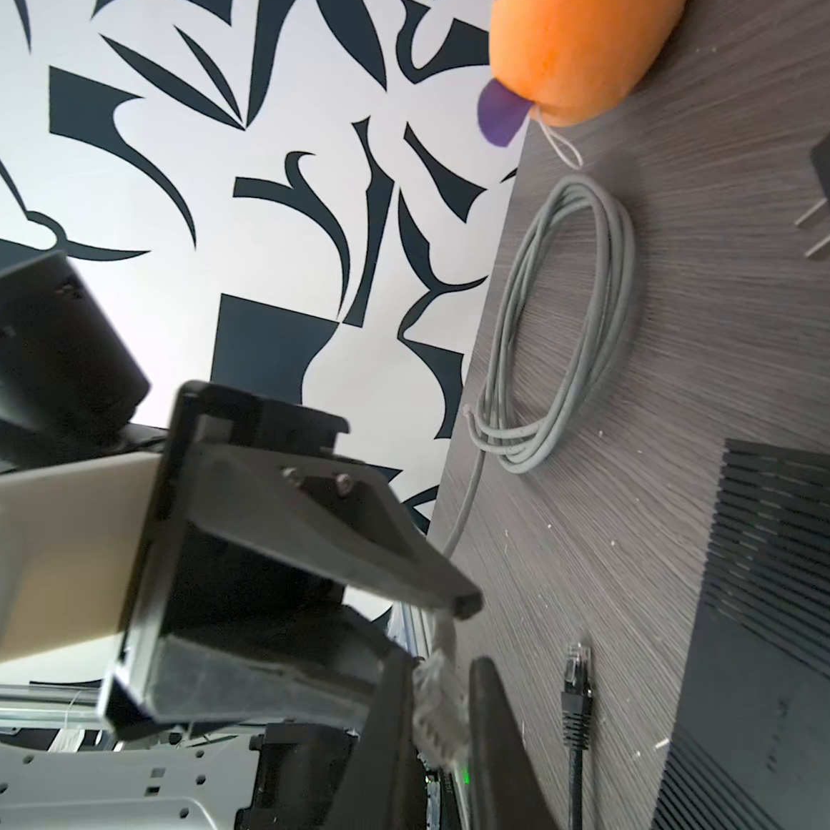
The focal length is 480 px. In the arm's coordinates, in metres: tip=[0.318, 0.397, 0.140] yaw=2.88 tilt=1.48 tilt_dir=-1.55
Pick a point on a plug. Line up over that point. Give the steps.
Plug: at (438, 703)
Spot straight below the gripper: (818, 723)
Error right in the image ≈ 0.010 m (as if seen from straight overhead; perspective puts the point's pixel left of the landing spot)
Error up in the image ≈ -0.007 m (as if seen from straight overhead; perspective puts the point's pixel above the landing spot)
Image right, in the arm's axes = (cos(yaw), sin(yaw)) = (cos(2.88), sin(2.88)) = (-0.966, 0.259)
Image up, in the arm's axes = (-sin(yaw), cos(yaw)) = (-0.259, -0.966)
Move = error right · image right + error up · image up = 0.010 · (-0.966, 0.259) + (-0.007) · (-0.259, -0.966) = (-0.008, 0.009) m
Goal = tip + move = (0.318, 0.397) + (-0.008, 0.009) = (0.310, 0.406) m
Length of the move = √((-0.008)² + 0.009²) = 0.012 m
Lined up to begin with (within 0.02 m)? 0.012 < 0.02, so yes
